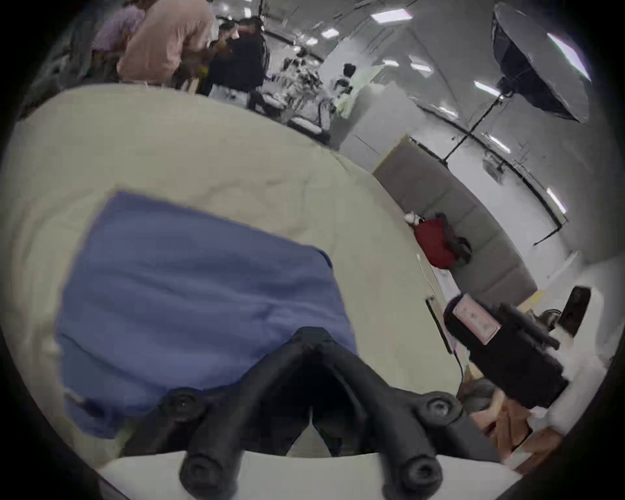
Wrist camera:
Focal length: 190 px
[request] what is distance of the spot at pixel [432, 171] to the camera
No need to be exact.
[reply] about 80cm
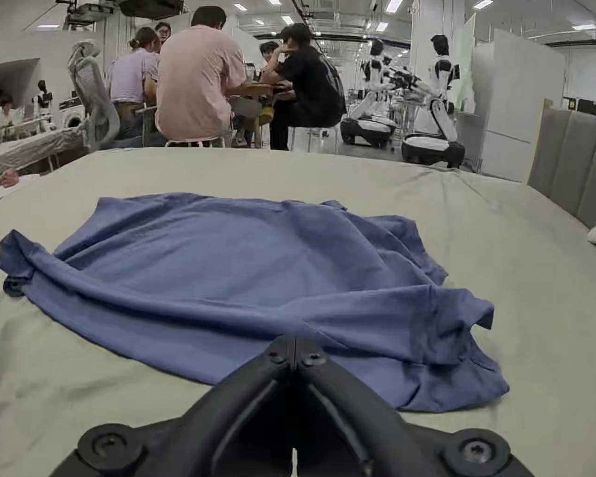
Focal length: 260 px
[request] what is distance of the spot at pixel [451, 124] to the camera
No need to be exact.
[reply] about 244cm
